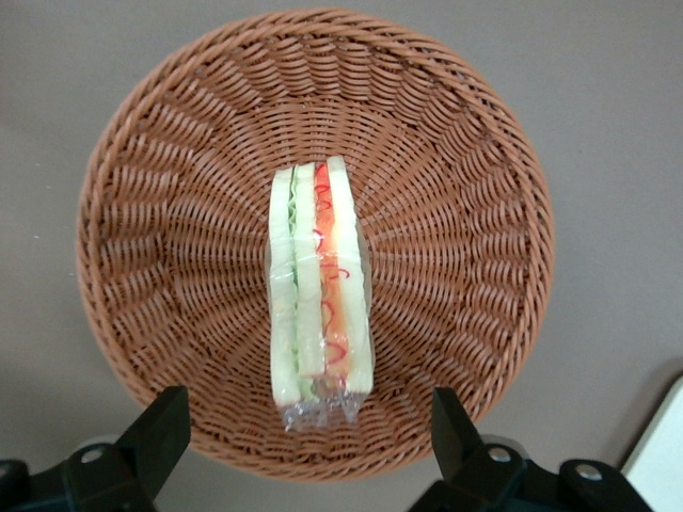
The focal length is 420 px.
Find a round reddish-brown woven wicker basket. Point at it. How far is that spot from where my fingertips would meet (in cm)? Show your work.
Where the fingertips would meet: pixel (313, 394), depth ≈ 16.3 cm
Round reddish-brown woven wicker basket: pixel (273, 91), depth ≈ 27.3 cm
Forward = object depth − fingertip depth = 27.3 − 16.3 = 11.0 cm
Right of the fingertips ≈ -3.5 cm
Down from the fingertips ≈ -16.5 cm
Distance = √(forward² + right² + down²) = √(11.0² + (-3.5)² + (-16.5)²) = 20.1 cm
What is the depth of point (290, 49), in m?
0.246
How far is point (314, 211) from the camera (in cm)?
23.6
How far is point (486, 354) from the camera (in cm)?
27.1
